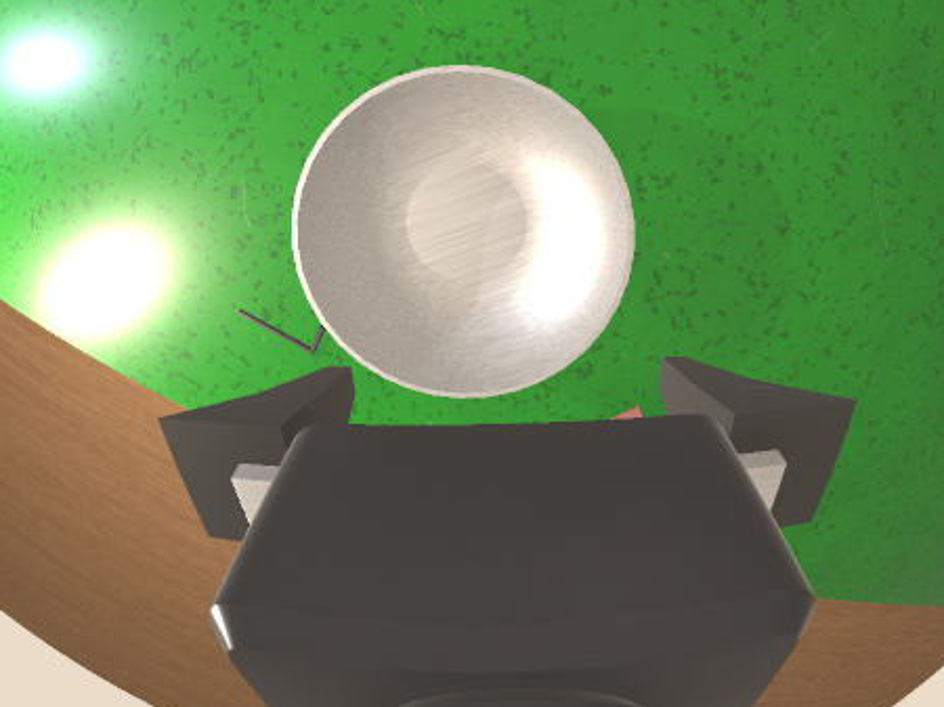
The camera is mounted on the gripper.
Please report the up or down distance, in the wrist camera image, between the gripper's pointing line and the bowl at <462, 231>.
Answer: Go 0.4cm up.
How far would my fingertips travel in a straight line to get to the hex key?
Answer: The hex key is 21.2cm away.
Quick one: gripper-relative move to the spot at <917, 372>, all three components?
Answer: 32.6cm right, 9.6cm down and 14.3cm forward.
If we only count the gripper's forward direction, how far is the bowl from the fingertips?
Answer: 14.8cm or so.
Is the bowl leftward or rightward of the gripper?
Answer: I'd say left.
